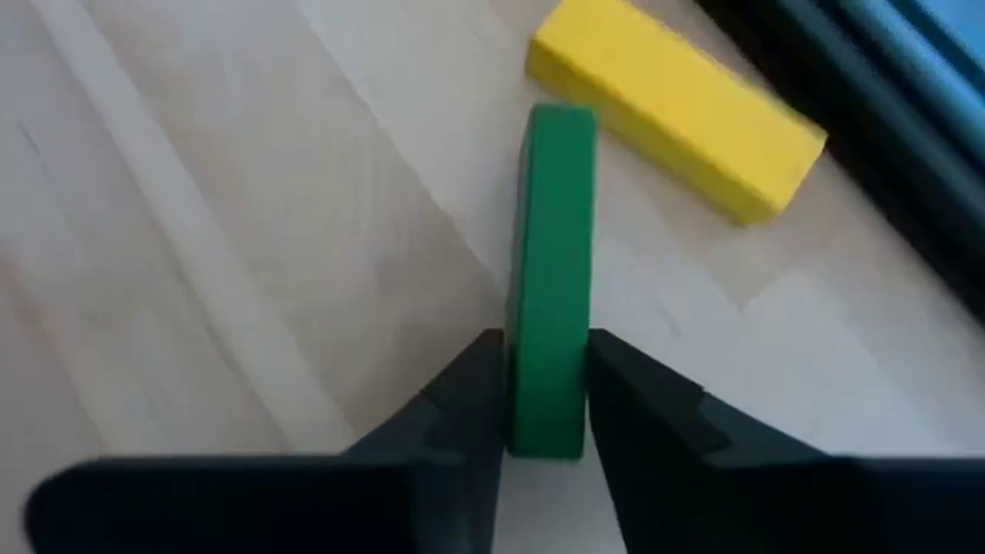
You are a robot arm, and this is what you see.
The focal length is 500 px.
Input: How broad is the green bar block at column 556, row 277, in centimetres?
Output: 1.6 cm
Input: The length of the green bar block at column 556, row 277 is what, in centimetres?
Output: 7.8 cm
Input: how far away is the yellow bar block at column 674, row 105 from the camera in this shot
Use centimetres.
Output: 12.2 cm
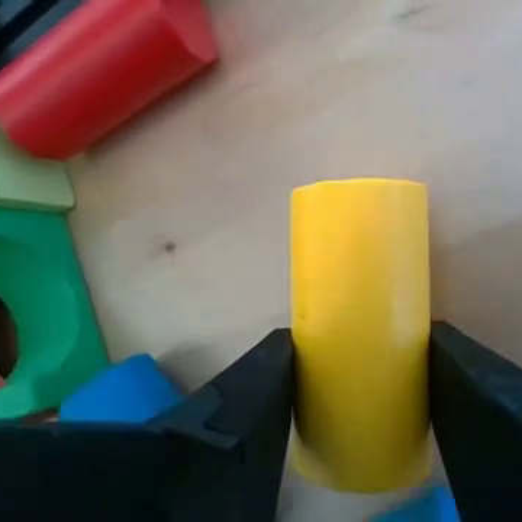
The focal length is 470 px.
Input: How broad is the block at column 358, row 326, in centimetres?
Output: 2.8 cm
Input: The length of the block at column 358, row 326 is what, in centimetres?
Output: 6.2 cm
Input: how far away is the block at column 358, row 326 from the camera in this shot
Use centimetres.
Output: 9.2 cm
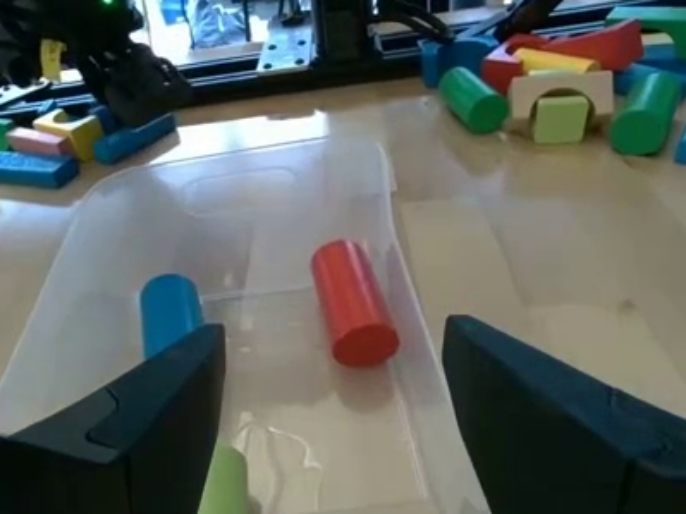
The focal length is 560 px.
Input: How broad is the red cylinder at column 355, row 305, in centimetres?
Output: 2.8 cm
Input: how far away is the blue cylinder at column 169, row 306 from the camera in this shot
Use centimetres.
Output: 26.1 cm
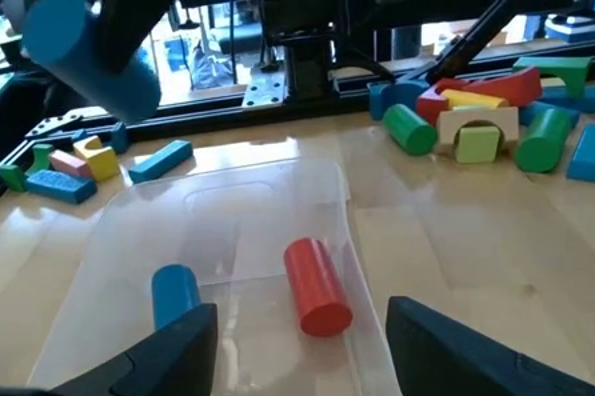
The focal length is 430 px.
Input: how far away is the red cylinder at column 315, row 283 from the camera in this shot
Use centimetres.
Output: 24.6 cm
